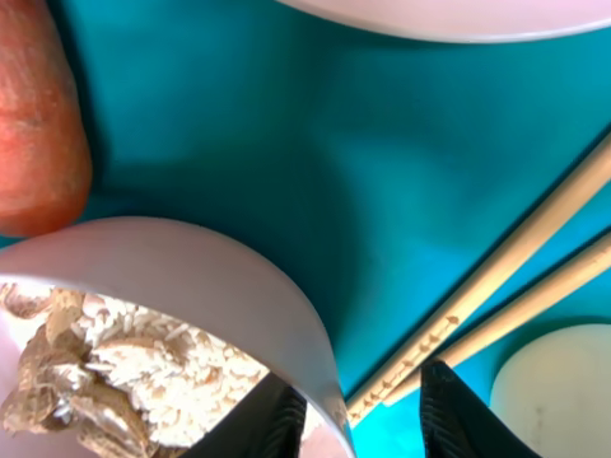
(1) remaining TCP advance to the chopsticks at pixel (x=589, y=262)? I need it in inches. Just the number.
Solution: 1.2
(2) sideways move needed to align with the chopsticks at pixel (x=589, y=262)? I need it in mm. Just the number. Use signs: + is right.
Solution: 64
